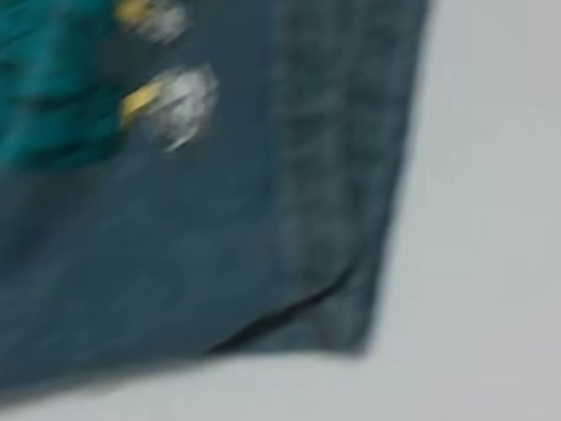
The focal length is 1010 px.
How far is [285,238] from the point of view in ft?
1.00

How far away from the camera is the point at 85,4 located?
0.28m

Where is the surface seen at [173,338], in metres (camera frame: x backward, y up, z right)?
(-0.296, -0.038, -0.031)

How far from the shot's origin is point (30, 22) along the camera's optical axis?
0.28 m

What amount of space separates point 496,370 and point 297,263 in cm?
8.4

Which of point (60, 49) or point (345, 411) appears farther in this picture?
point (345, 411)

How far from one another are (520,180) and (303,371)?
0.10 meters

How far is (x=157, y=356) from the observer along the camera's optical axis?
0.30m

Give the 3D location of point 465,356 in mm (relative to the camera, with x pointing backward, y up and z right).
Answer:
(-338, -48, 60)

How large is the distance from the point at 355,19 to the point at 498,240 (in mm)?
87

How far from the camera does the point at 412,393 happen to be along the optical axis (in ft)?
1.09

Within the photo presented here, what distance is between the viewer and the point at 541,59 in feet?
1.12

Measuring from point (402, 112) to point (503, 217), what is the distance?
5.0 centimetres

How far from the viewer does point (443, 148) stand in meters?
0.33

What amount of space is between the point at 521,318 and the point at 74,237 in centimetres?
15.1

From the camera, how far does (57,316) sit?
0.29m

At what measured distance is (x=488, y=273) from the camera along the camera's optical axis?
0.34 m

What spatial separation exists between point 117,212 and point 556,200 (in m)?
0.15

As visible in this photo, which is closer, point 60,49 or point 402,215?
point 60,49

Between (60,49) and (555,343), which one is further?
(555,343)

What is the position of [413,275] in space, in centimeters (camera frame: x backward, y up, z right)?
(-33.1, -2.1, 4.3)
